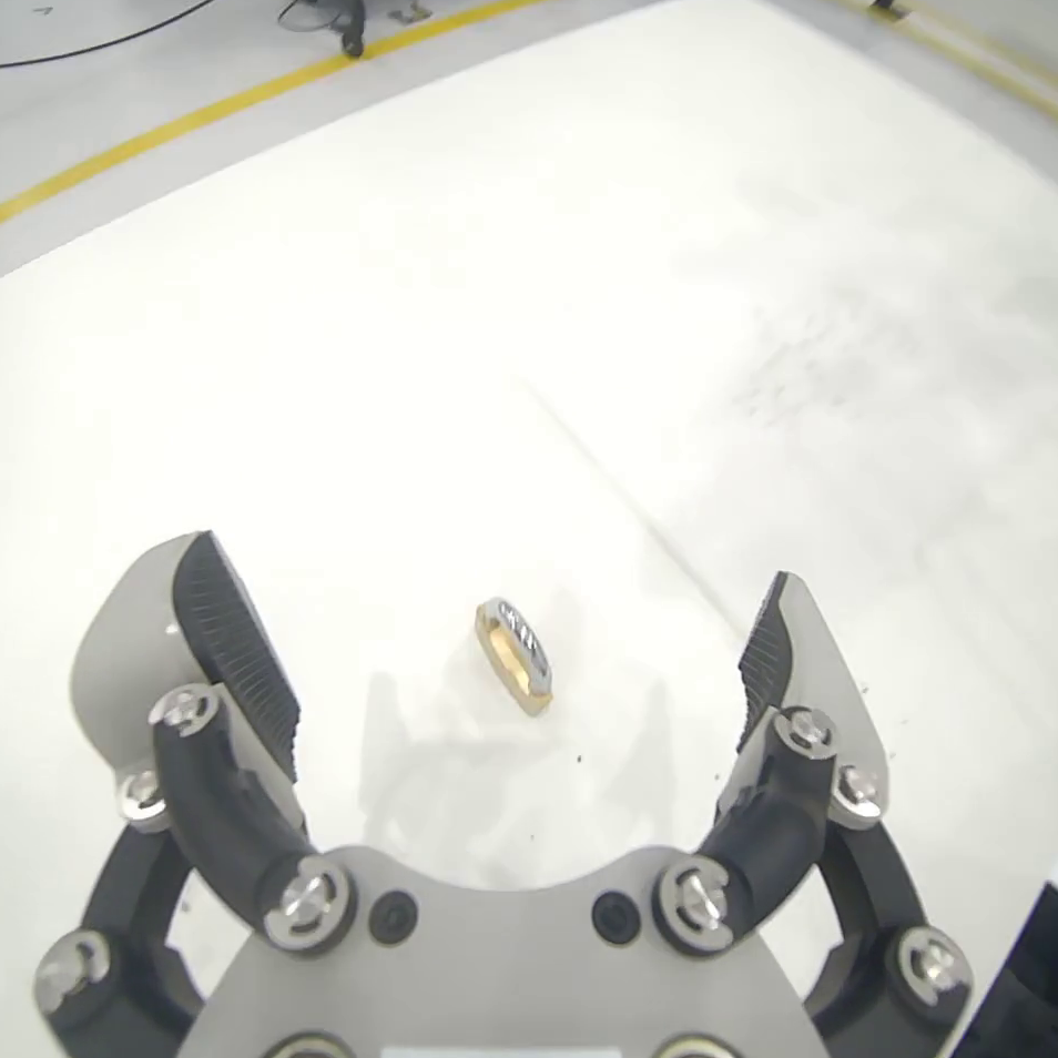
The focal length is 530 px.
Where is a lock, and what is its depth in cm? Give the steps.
Pixel: (515, 653)
Edges: (488, 600), (543, 709)
Size in pixels = sqrt((543 - 488)**2 + (709 - 600)**2) = 122 px
True size ~ 5.1 cm
Depth = focal length * true size / size in pixels = 530 * 5.1 / 122 = 22.2 cm
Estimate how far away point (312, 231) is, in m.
0.323
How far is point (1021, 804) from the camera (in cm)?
22.8
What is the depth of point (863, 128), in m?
0.416
